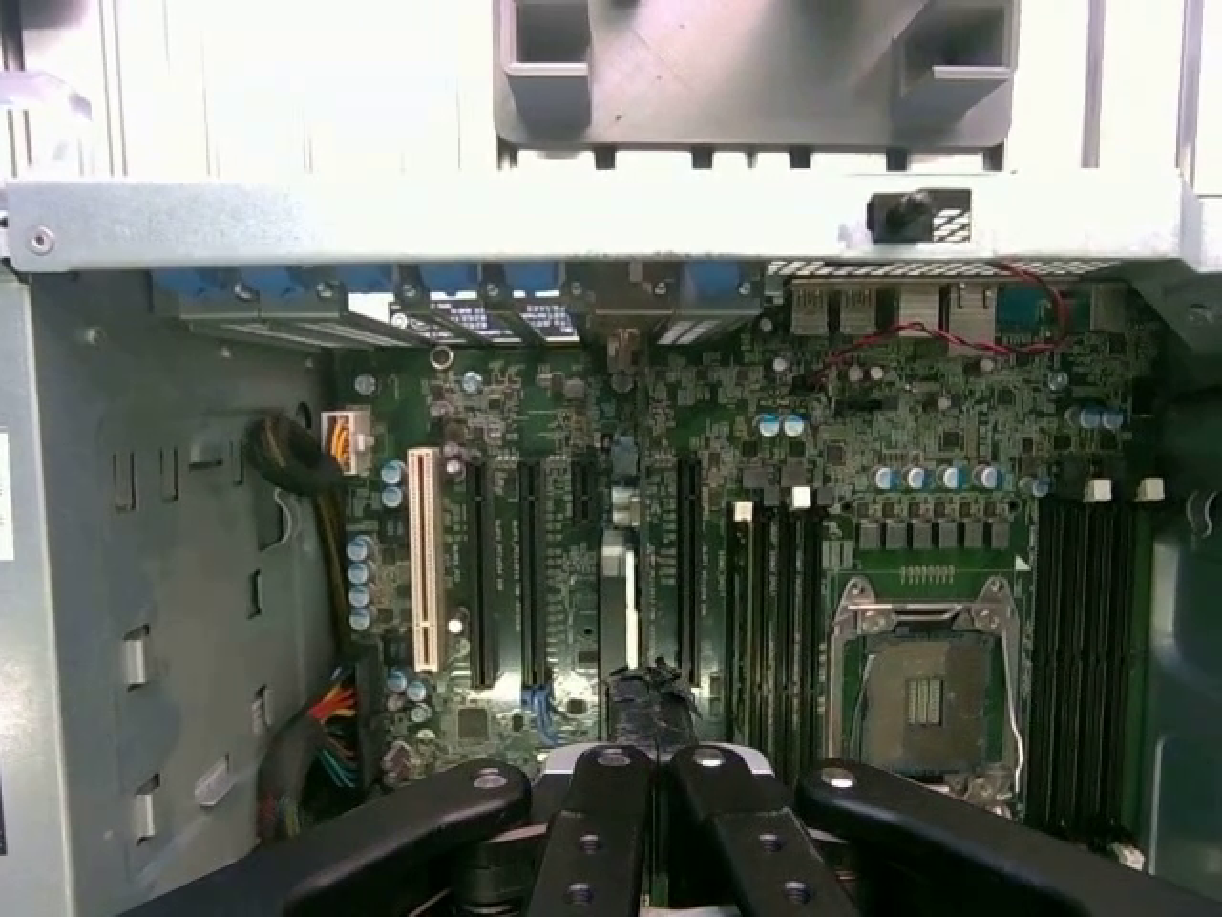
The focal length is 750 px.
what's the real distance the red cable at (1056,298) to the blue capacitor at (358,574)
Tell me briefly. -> From the red cable at (1056,298) to the blue capacitor at (358,574) it is 285 mm.
